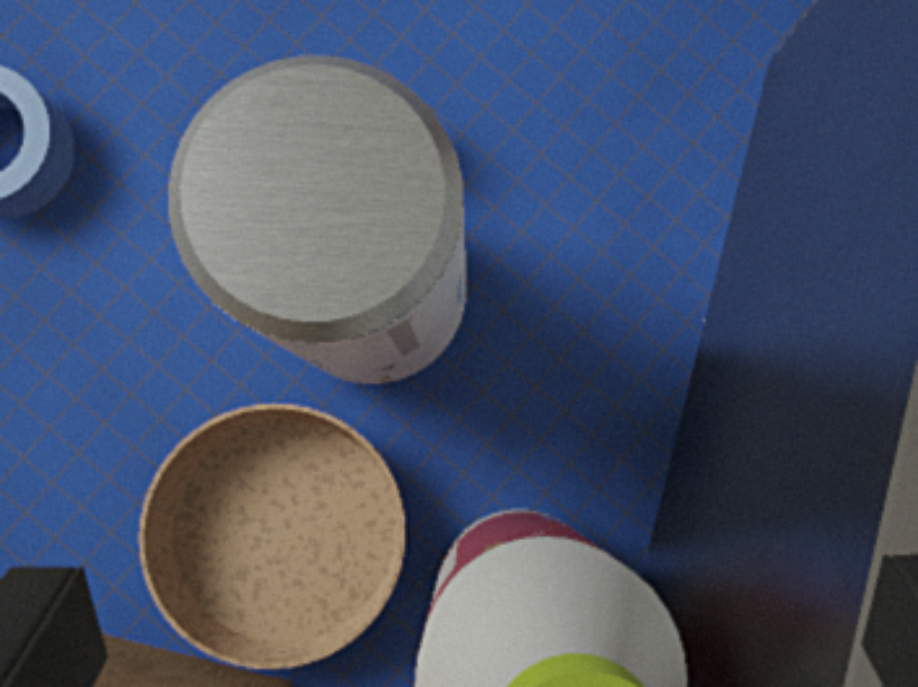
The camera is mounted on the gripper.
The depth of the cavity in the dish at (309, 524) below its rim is 0.8 in.
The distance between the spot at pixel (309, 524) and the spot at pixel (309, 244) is 5.5 in.
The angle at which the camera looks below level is 83 degrees.
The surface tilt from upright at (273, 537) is 90 degrees.
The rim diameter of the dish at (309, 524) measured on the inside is 3.2 in.
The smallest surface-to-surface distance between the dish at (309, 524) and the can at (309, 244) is 0.5 in.
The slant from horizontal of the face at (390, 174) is 0 degrees.
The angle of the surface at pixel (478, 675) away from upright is 24 degrees.
